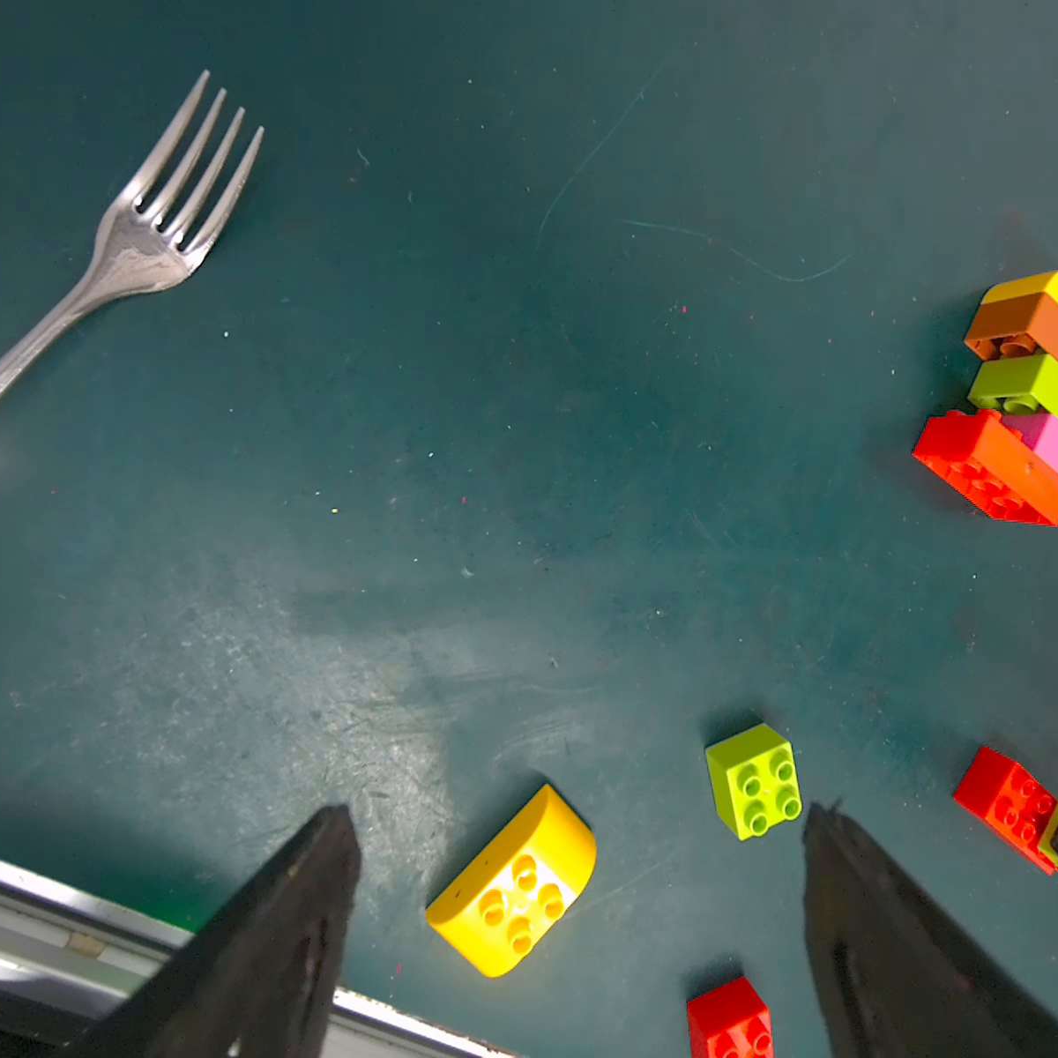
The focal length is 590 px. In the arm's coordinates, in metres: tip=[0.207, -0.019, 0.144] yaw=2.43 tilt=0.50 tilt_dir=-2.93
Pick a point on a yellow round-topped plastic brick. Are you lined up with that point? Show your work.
Yellow round-topped plastic brick: pixel (520, 883)
Spot straight below the gripper: (475, 627)
Offset right in the picture ≈ 0.011 m
Offset up in the picture ≈ -0.085 m
Picture right, in the arm's axes = (cos(yaw), sin(yaw)) = (cos(2.43), sin(2.43)) = (-0.757, 0.653)
Picture up, in the arm's axes = (-sin(yaw), cos(yaw)) = (-0.653, -0.757)
Move = offset right × picture right + offset up × picture up = 0.011 × (-0.757, 0.653) + (-0.085) × (-0.653, -0.757) = (0.047, 0.072) m
New position = tip + move = (0.207, -0.019) + (0.047, 0.072) = (0.254, 0.053) m
Distance to move = √(0.047² + 0.072²) = 0.086 m
Lined up (within 0.02 m)? 0.086 ≥ 0.02, so no
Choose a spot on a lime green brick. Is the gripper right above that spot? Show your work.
Lime green brick: pixel (749, 762)
Spot straight below the gripper: (475, 627)
Offset right in the picture ≈ 0.108 m
Offset up in the picture ≈ -0.058 m
Picture right, in the arm's axes = (cos(yaw), sin(yaw)) = (cos(2.43), sin(2.43)) = (-0.757, 0.653)
Picture up, in the arm's axes = (-sin(yaw), cos(yaw)) = (-0.653, -0.757)
Move = offset right × picture right + offset up × picture up = 0.108 × (-0.757, 0.653) + (-0.058) × (-0.653, -0.757) = (-0.044, 0.114) m
New position = tip + move = (0.207, -0.019) + (-0.044, 0.114) = (0.163, 0.095) m
Distance to move = √((-0.044)² + 0.114²) = 0.122 m
Lined up (within 0.02 m)? 0.122 ≥ 0.02, so no
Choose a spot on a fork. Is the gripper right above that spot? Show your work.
Fork: pixel (150, 251)
Spot straight below the gripper: (475, 627)
Offset right in the picture ≈ -0.098 m
Offset up in the picture ≈ 0.119 m
Picture right, in the arm's axes = (cos(yaw), sin(yaw)) = (cos(2.43), sin(2.43)) = (-0.757, 0.653)
Picture up, in the arm's axes = (-sin(yaw), cos(yaw)) = (-0.653, -0.757)
Move = offset right × picture right + offset up × picture up = -0.098 × (-0.757, 0.653) + 0.119 × (-0.653, -0.757) = (-0.004, -0.154) m
New position = tip + move = (0.207, -0.019) + (-0.004, -0.154) = (0.203, -0.173) m
Distance to move = √((-0.004)² + (-0.154)²) = 0.154 m
Lined up (within 0.02 m)? 0.154 ≥ 0.02, so no
